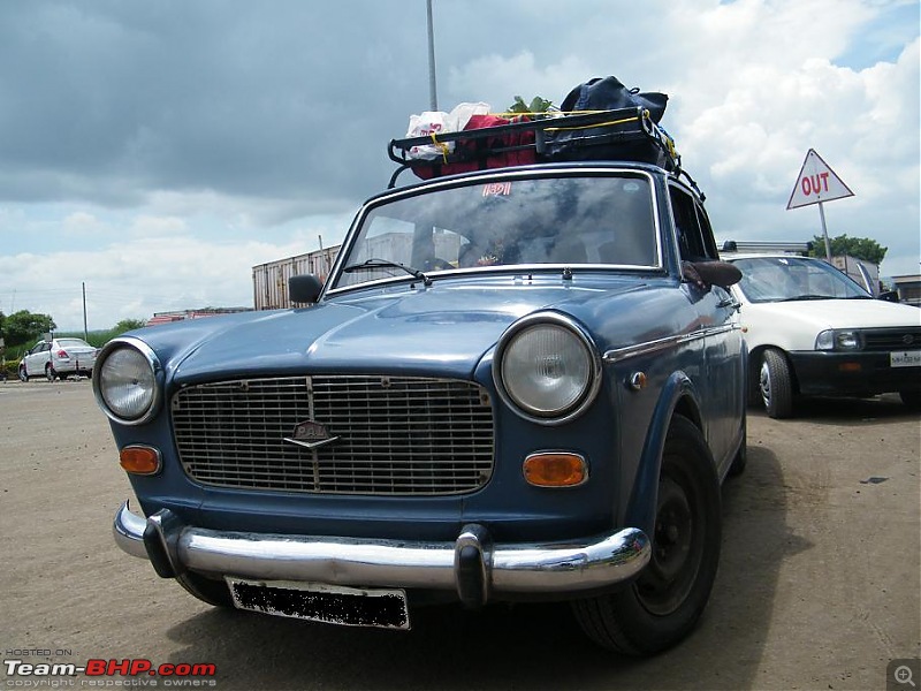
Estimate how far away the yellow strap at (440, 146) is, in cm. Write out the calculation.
Edge pixels: (435, 133), (444, 163)
Physical size ≈ 18.1 cm
Size in the image = √((444 − 435)² + (163 − 133)²) = 31 px
Focal length ≈ 840 px
Distance from the camera = focal length × physical size / size in the image = 840 × 18.1 / 31 = 490.5 cm
